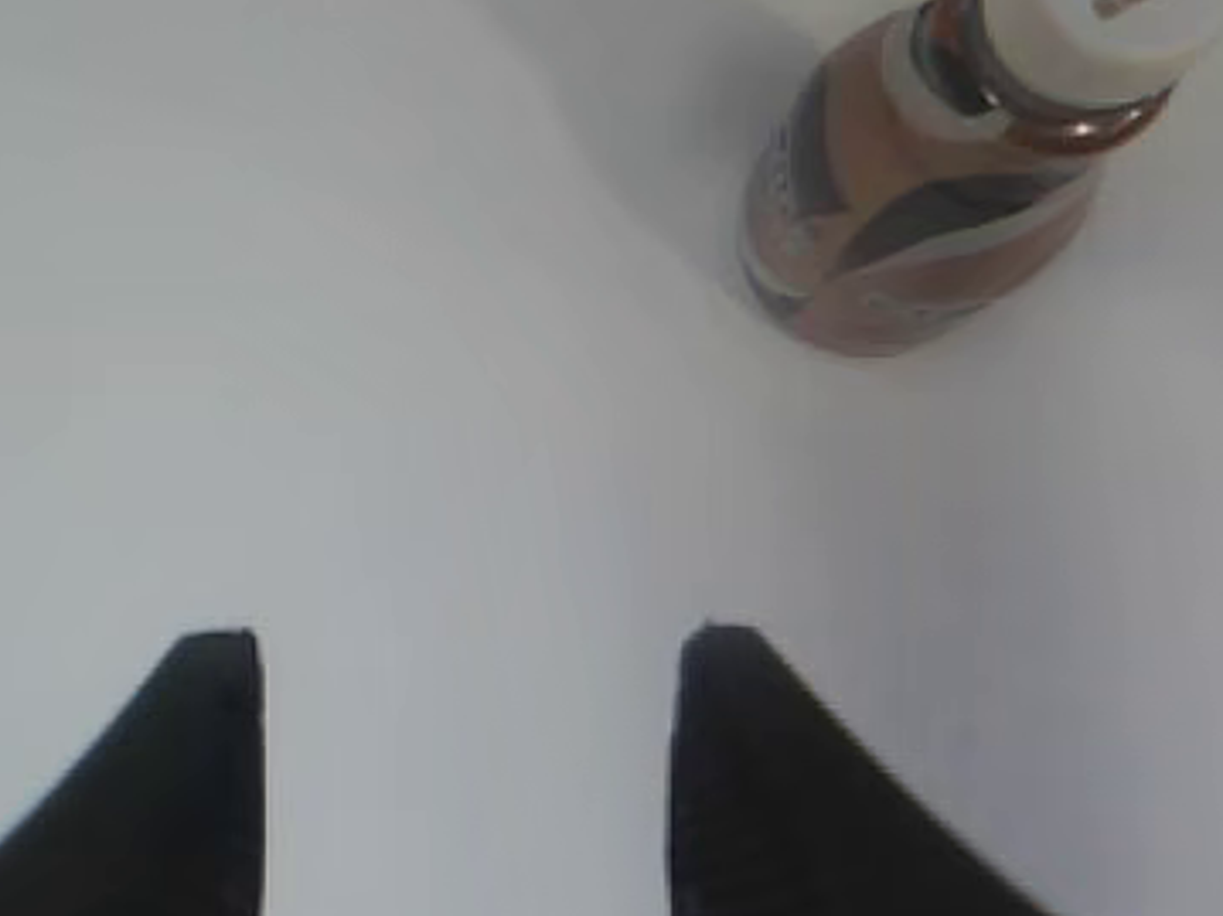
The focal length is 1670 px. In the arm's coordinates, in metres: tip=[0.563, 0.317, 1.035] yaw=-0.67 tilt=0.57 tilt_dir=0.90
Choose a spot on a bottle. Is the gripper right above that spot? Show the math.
Bottle: pixel (928, 175)
Going straight down, the gripper lands at: (446, 690)
Gap right in the picture ≈ 0.079 m
Gap up in the picture ≈ 0.088 m
Picture right, in the arm's axes = (cos(yaw), sin(yaw)) = (cos(-0.67), sin(-0.67)) = (0.784, -0.621)
Picture up, in the arm's axes = (-sin(yaw), cos(yaw)) = (0.621, 0.784)
Move = gap right × picture right + gap up × picture up = 0.079 × (0.784, -0.621) + 0.088 × (0.621, 0.784) = (0.117, 0.020) m
Goal = tip + move = (0.563, 0.317) + (0.117, 0.020) = (0.680, 0.337) m
Length of the move = √(0.117² + 0.020²) = 0.119 m
Lined up (within 0.02 m)? 0.119 ≥ 0.02, so no
